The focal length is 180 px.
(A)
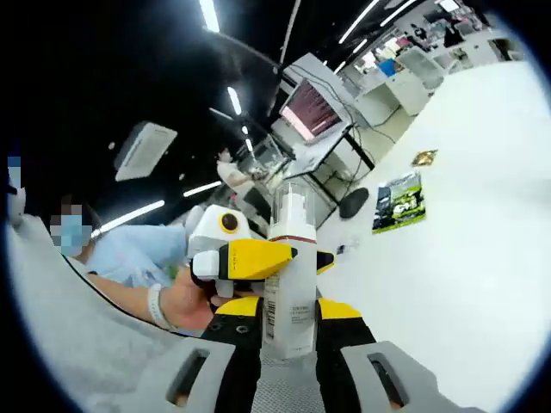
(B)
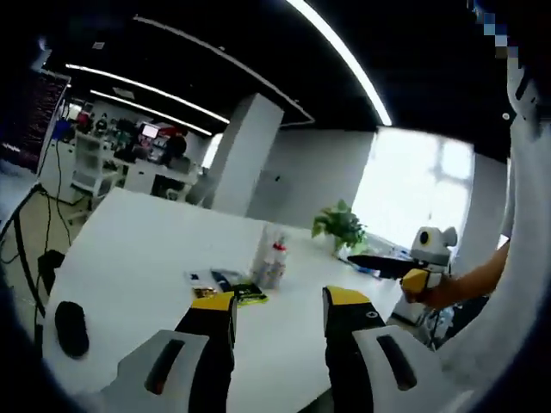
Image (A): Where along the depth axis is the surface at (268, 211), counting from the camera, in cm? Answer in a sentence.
Along the camera's viewing axis, the surface at (268, 211) is 239 cm out.
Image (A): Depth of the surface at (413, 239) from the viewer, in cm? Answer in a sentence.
The surface at (413, 239) appears at a camera distance of 24 cm.
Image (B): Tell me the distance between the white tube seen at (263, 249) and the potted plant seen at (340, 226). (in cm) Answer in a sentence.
The distance from the white tube seen at (263, 249) to the potted plant seen at (340, 226) is 80 cm.
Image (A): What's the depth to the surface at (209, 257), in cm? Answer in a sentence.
The surface at (209, 257) has a depth from the camera of 12 cm.
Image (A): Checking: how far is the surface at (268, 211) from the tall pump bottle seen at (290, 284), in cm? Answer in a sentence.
As the crow flies, the surface at (268, 211) to the tall pump bottle seen at (290, 284) is 231 cm.
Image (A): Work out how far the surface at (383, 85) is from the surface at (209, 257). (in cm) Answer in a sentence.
The 3D distance between the surface at (383, 85) and the surface at (209, 257) comes to 386 cm.
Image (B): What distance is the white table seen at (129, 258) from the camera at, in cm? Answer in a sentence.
The white table seen at (129, 258) lies at roughly 33 cm from the camera.
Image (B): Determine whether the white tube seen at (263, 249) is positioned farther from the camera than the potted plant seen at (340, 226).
No
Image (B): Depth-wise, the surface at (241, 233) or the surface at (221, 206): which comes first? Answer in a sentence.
Of the surface at (241, 233) and the surface at (221, 206), the camera is closer to the surface at (241, 233).
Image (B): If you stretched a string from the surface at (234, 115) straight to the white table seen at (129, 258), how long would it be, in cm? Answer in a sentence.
The 3D distance between the surface at (234, 115) and the white table seen at (129, 258) comes to 340 cm.
